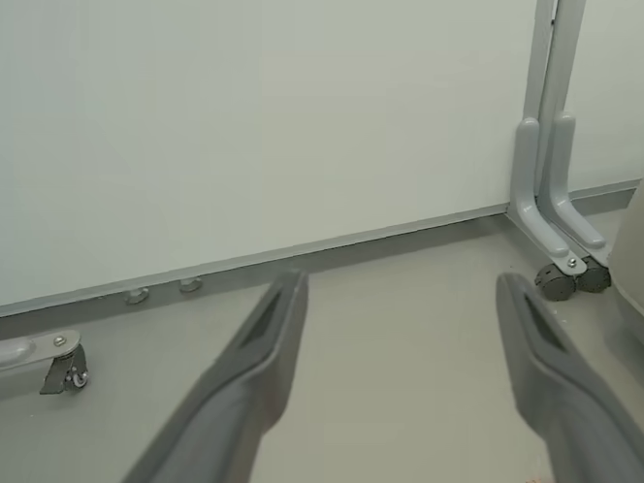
Identify the one closer to the camera: the spot at (380,87) or the spot at (424,473). -> The spot at (424,473).
In this picture, how far from the camera is the spot at (185,106)? -> 25.4 in.
Which sits closer to the camera, the spot at (37,406) or the spot at (455,451), in this frame? -> The spot at (455,451).
i need the depth for the spot at (144,191) -> 27.4 in.
distance from the spot at (455,451) to the spot at (37,406)? -> 22.4 in.
Please tell me the depth of the spot at (314,424) as seen from the camera. -> 23.9 in.
